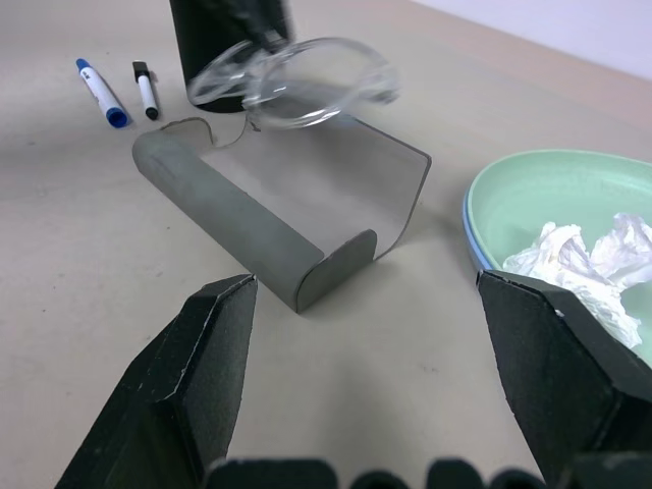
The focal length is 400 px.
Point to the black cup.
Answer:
[220,40]

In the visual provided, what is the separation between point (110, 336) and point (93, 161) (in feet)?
0.453

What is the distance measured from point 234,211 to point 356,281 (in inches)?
2.66

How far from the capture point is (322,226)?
0.225 meters

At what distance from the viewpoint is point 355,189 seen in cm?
23.4

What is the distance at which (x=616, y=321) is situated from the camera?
0.546 feet

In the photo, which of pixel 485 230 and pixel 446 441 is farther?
pixel 485 230

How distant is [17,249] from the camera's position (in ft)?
0.624

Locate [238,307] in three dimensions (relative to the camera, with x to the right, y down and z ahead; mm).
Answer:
(-18, 13, 90)

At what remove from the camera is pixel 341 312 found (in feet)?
0.605

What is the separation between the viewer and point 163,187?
22.5cm

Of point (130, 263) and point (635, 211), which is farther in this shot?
point (635, 211)

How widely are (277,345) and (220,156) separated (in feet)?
0.495

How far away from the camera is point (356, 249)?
0.608 feet

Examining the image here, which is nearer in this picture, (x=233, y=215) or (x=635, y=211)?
(x=233, y=215)

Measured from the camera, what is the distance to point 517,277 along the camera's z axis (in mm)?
91

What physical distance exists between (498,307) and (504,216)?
16.9 cm

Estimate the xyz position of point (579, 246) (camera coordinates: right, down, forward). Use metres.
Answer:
(0.113, 0.000, 0.177)

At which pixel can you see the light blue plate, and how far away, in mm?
(470,241), 197 mm
